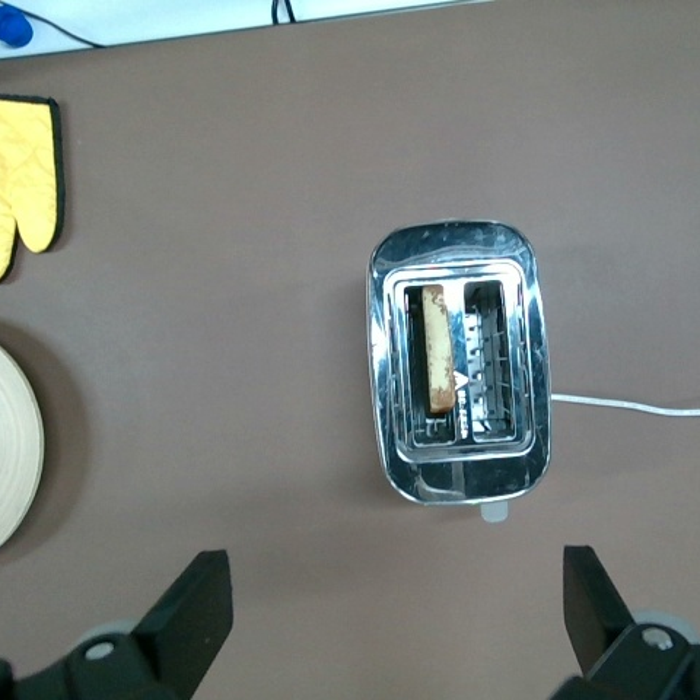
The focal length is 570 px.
### What left-right shift would put the TCP in line with the toaster at pixel 455,327? I need it in cm.
The TCP must translate sideways to align with the toaster at pixel 455,327, by 3.2 centimeters to the right.

### Along the gripper's pointing direction, how far is the fingertip plane from the toaster at pixel 455,327? I need it in cm.
Looking down the gripper's axis, the fingertips are behind the toaster at pixel 455,327 by 33.6 centimeters.

### Please tell me how far I should go up or down in the gripper frame to center on the toaster at pixel 455,327. I need it in cm.
Viewed through the wrist-mounted camera, the toaster at pixel 455,327 is displaced vertically from the gripper's boresight by 4.3 centimeters up.

